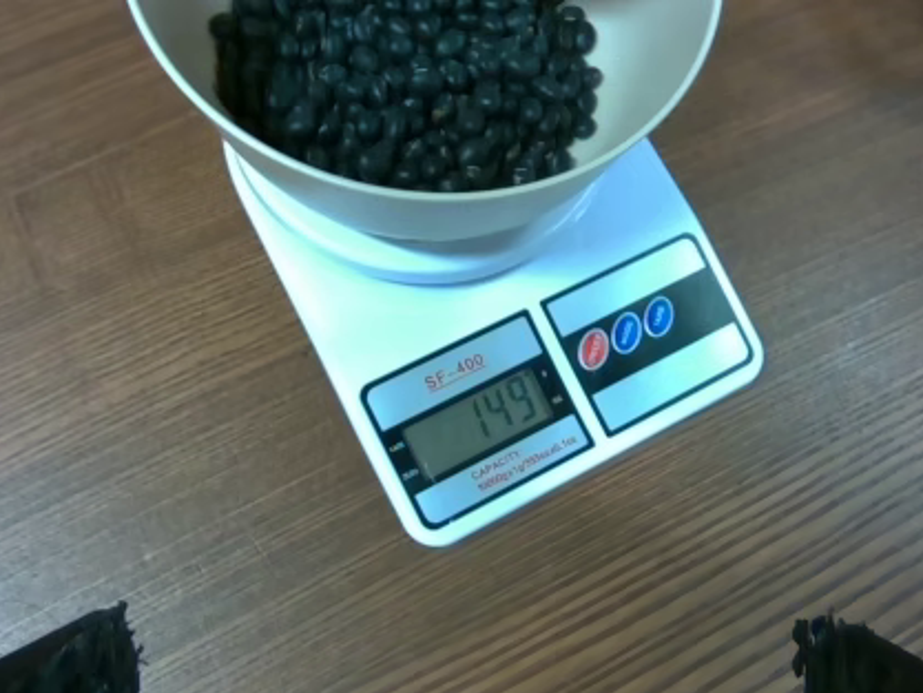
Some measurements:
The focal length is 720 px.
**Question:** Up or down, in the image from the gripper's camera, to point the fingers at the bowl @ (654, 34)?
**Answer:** up

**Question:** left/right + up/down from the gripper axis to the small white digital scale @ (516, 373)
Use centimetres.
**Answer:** right 1.1, down 3.2

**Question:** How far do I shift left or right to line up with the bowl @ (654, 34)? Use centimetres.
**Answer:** right 5.5

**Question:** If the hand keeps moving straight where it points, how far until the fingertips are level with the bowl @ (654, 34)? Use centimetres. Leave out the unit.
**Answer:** 19.1

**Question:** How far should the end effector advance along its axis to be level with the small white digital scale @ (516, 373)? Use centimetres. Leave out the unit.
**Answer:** 16.5

